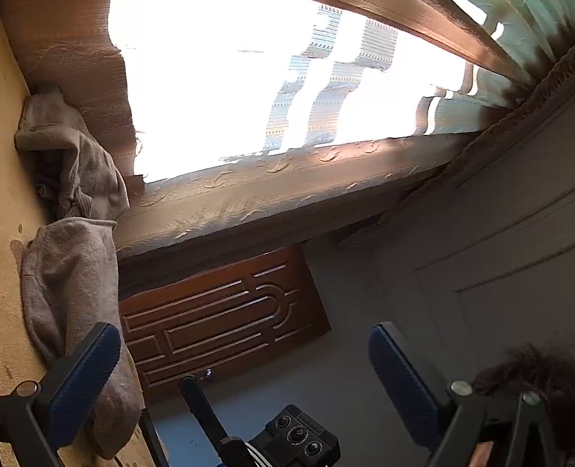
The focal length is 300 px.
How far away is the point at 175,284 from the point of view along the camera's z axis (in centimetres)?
202.6

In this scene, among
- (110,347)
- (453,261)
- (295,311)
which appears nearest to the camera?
(110,347)

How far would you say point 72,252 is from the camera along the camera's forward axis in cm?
26.0

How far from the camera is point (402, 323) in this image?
249.7cm

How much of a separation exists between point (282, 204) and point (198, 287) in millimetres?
1420

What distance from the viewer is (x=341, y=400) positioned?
2.184 meters

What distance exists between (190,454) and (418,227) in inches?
97.72

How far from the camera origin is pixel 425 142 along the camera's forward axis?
1201 mm

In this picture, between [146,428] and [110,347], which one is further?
[146,428]

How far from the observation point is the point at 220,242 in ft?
3.626

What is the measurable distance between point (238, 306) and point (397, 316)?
1.458 metres

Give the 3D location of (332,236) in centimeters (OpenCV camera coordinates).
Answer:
(39.6, 2.9, 259.5)

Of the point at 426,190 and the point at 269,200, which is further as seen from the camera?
the point at 426,190

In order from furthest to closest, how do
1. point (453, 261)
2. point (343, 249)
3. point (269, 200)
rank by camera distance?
point (343, 249)
point (453, 261)
point (269, 200)

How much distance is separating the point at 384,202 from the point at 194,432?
6.744 ft

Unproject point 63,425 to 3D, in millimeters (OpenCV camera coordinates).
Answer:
(-59, 54, 51)

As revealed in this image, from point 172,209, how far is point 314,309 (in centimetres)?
178.2

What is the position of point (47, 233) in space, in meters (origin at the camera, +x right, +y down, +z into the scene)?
(-0.264, -0.001, 0.253)

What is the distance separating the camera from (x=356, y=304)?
97.70 inches

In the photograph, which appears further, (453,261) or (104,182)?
(453,261)

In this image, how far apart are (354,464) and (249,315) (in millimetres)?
1701

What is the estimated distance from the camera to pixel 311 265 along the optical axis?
2.474 metres

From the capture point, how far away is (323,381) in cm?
220.1
